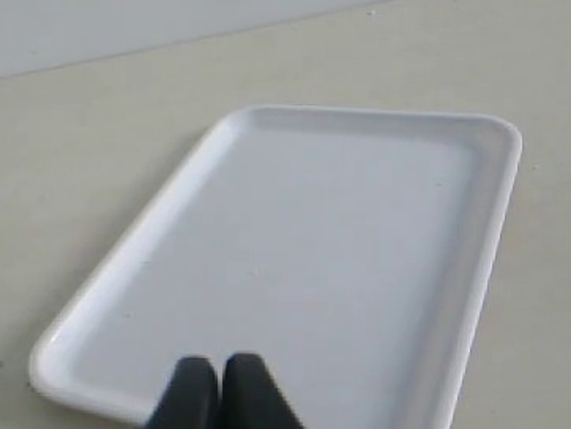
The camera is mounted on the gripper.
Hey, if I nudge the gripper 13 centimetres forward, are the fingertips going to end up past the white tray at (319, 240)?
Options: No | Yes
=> No
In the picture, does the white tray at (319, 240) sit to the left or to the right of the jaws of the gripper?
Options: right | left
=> right
